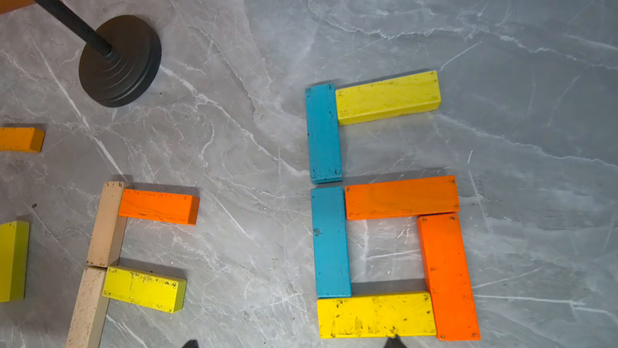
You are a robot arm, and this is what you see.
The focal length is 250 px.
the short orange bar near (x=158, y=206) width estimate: 29 mm
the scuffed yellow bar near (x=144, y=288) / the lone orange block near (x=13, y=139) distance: 295 mm
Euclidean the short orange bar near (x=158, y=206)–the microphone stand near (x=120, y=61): 186 mm
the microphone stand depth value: 314 mm
